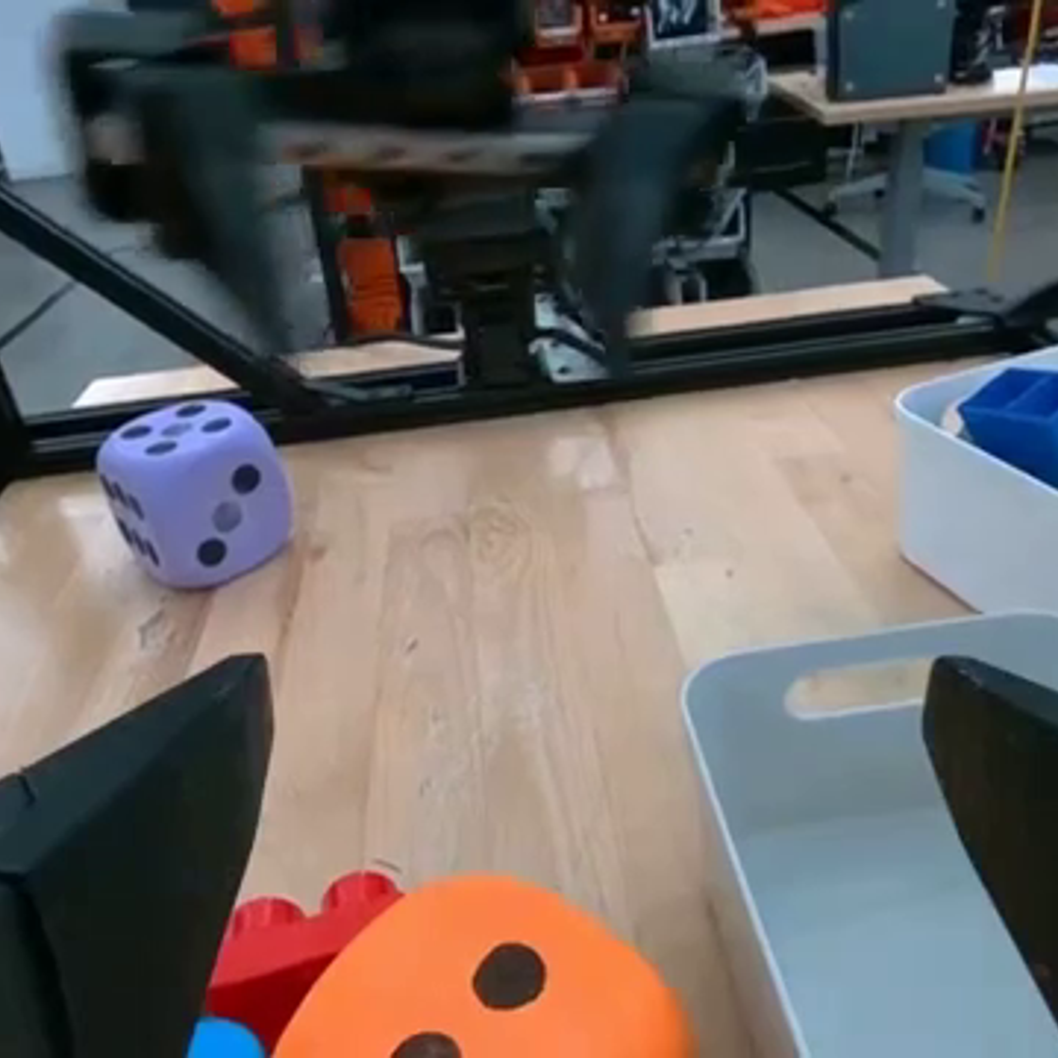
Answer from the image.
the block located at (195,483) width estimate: 95 millimeters.
